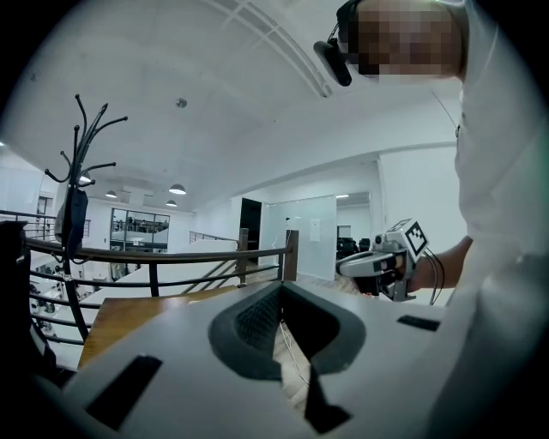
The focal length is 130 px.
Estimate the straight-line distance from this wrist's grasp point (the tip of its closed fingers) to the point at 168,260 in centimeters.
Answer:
105.3

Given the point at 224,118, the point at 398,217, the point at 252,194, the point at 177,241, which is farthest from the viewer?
the point at 177,241

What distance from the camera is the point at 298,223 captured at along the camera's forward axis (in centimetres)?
404.8

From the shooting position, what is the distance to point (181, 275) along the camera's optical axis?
6.123 feet

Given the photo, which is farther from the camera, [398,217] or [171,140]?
[171,140]

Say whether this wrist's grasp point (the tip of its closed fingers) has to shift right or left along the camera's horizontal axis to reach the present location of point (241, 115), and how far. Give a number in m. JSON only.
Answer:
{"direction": "left", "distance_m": 0.784}

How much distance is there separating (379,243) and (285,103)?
293.4 centimetres

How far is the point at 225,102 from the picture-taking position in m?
1.922

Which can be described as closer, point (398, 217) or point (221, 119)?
point (398, 217)

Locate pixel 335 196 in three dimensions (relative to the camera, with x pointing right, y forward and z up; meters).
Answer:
(1.611, 3.381, 0.597)

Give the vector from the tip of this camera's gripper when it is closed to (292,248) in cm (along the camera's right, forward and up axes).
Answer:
(20.4, 174.2, -38.4)

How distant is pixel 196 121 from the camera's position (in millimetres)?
2247

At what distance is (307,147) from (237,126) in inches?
77.75

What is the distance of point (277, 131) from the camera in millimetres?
2303

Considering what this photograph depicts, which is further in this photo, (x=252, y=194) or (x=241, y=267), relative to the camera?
(x=252, y=194)

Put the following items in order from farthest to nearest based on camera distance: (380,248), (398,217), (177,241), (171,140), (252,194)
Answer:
(177,241)
(252,194)
(171,140)
(398,217)
(380,248)

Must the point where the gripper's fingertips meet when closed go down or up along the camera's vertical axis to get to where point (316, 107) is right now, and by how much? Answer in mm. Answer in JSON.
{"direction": "up", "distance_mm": 1913}

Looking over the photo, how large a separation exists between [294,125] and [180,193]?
371.0 centimetres

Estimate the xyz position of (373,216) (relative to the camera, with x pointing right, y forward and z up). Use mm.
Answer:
(2270, 2659, 43)

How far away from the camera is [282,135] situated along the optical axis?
218.8cm

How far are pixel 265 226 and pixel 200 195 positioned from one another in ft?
10.024

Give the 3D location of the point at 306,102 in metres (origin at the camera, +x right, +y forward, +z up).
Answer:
(0.535, 1.882, 2.138)

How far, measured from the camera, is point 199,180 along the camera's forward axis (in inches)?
189.02

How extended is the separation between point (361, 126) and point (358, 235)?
405.0 cm

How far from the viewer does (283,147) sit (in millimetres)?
2141

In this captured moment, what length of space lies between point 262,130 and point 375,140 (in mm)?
2377

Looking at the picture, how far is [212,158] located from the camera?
374.4 centimetres
